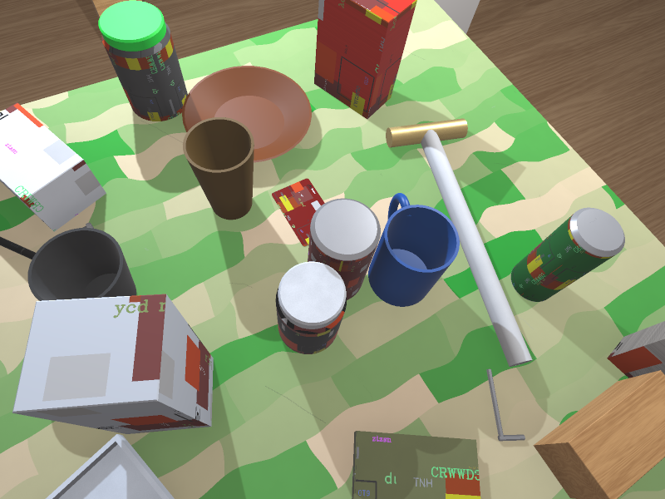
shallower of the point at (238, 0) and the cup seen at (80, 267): cup seen at (80, 267)
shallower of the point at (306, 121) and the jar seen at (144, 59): jar seen at (144, 59)
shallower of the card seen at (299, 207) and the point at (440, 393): point at (440, 393)
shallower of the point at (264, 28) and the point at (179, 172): point at (179, 172)
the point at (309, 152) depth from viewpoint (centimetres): 59
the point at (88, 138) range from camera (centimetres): 57
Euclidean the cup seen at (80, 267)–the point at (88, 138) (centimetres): 20
